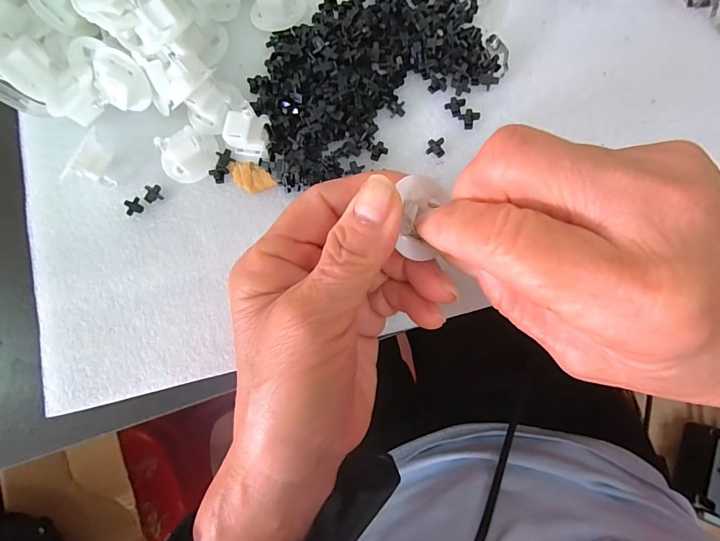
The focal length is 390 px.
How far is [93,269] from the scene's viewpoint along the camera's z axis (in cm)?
21.9

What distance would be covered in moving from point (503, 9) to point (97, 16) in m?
0.214

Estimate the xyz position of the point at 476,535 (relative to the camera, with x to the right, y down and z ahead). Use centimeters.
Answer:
(7.0, 15.9, 23.7)

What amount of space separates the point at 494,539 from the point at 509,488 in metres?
0.033

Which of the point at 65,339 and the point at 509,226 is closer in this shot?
the point at 509,226

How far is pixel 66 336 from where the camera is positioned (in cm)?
21.3

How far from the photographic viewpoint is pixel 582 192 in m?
0.106

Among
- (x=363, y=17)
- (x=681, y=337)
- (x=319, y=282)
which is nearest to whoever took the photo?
(x=681, y=337)

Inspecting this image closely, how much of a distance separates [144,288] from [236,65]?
0.137 metres

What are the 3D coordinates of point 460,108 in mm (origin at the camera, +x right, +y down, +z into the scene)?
(55, -88, 213)

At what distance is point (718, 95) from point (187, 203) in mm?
288

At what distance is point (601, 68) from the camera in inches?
8.36

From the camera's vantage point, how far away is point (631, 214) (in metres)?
0.101

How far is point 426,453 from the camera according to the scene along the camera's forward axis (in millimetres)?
302

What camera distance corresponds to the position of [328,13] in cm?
22.8

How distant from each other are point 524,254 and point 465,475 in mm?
219

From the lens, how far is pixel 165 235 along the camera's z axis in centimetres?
21.8

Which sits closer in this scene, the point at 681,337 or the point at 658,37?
the point at 681,337

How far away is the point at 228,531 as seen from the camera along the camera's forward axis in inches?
5.66

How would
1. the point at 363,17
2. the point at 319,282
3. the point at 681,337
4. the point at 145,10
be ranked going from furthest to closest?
the point at 363,17, the point at 145,10, the point at 319,282, the point at 681,337

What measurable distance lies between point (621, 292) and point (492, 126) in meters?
0.143

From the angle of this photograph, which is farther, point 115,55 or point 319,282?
point 115,55

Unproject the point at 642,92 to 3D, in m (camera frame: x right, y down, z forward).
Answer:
(0.150, -0.094, 0.209)
